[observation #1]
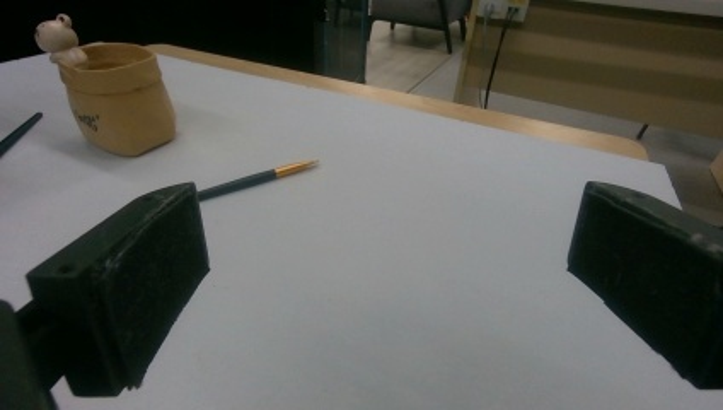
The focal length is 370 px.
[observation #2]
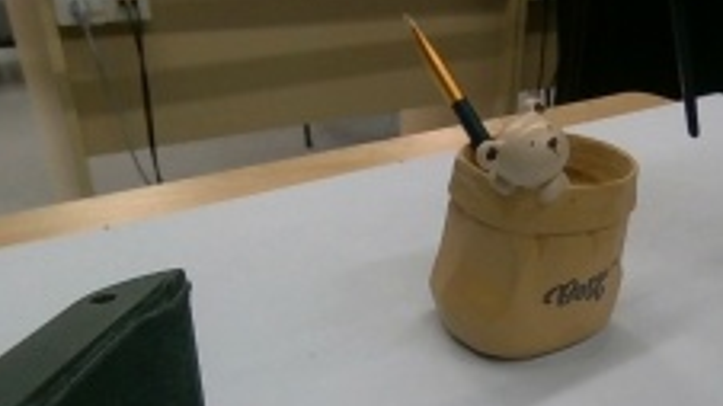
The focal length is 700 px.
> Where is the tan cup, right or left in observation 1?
left
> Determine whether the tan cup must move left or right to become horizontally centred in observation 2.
left
